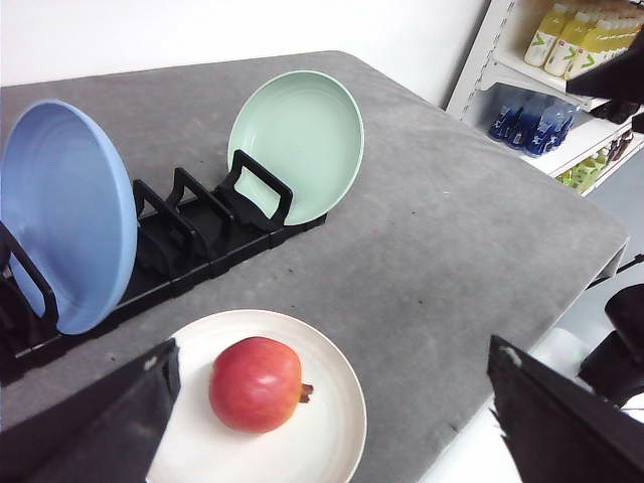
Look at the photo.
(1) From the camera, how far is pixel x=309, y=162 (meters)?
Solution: 0.604 meters
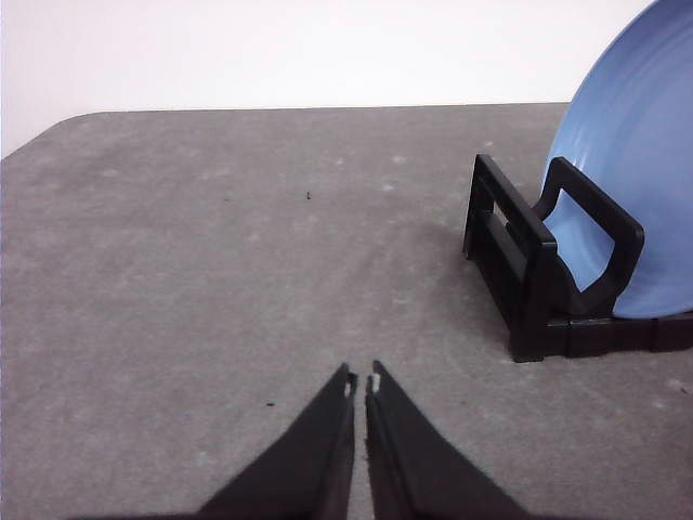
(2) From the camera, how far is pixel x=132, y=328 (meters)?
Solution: 0.312 meters
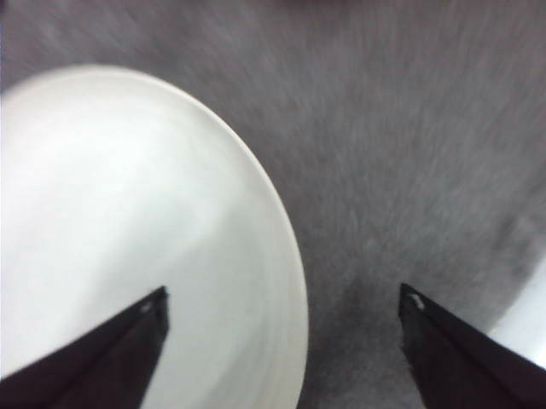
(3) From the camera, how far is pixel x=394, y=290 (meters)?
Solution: 0.157 meters
